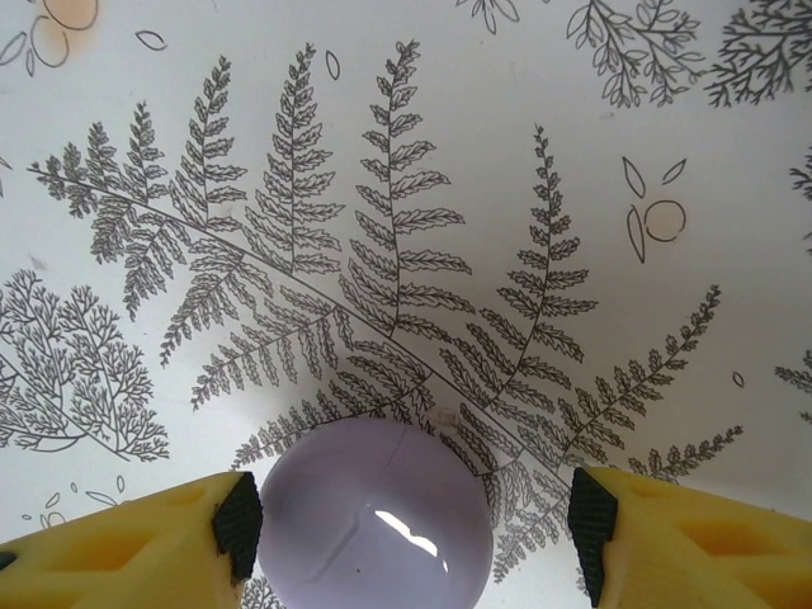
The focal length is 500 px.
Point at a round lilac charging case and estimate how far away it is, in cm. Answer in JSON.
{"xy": [376, 523], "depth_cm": 9.1}
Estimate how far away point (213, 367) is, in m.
0.114
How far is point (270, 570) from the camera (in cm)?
9.9
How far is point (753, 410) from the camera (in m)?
0.093
